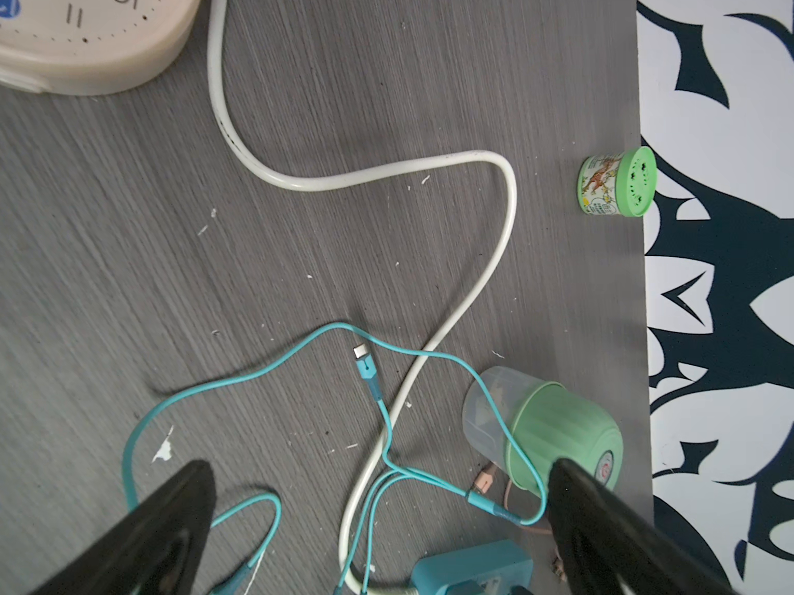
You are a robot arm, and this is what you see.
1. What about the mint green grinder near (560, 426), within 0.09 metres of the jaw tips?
No
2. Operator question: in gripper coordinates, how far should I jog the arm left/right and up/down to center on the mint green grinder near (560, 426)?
0.138 metres to the right, then 0.117 metres down
